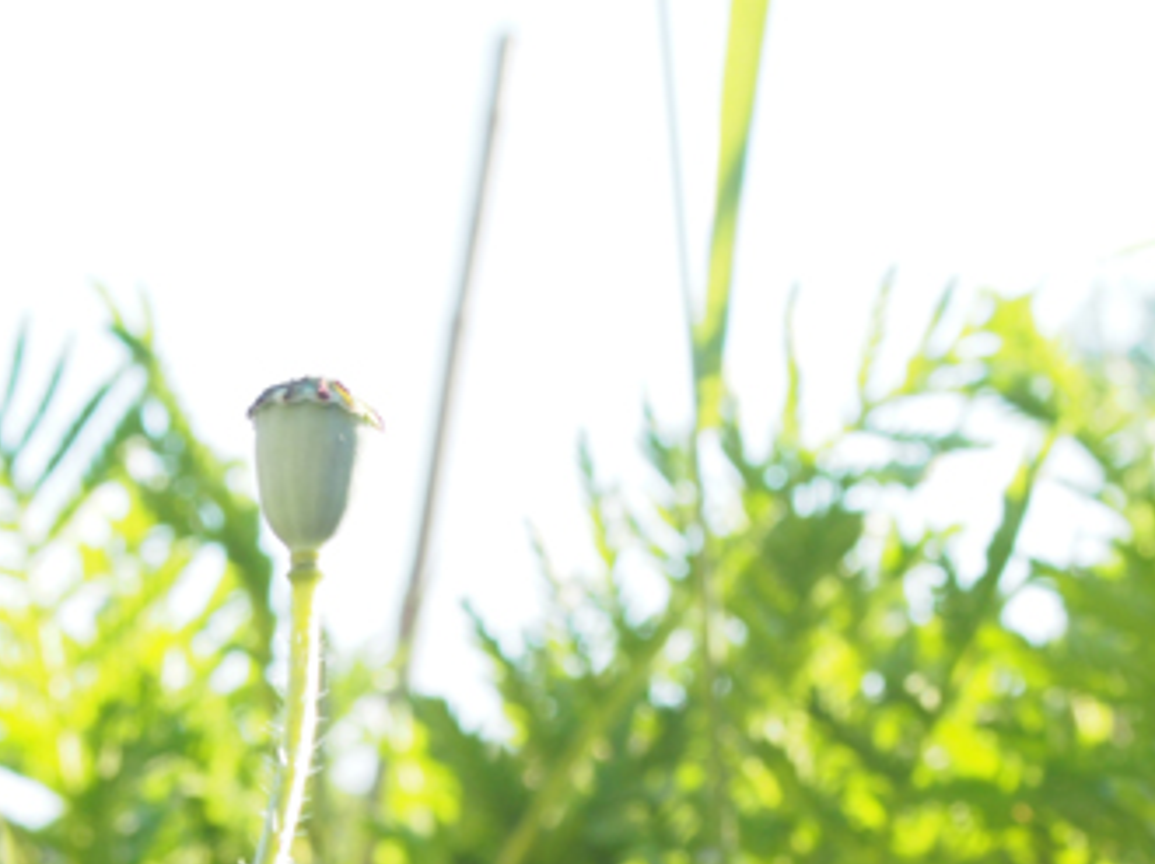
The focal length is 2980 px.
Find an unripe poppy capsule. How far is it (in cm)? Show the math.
Pixel: (309, 456)
Edge pixels: (299, 557), (316, 376)
Size in pixels = √((316 − 299)² + (557 − 376)²) = 182 px
True size ≈ 1.8 cm
Distance = focal length × true size ÷ size in pixels = 2980 × 1.8 ÷ 182 = 29.5 cm
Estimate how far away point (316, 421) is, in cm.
29.3
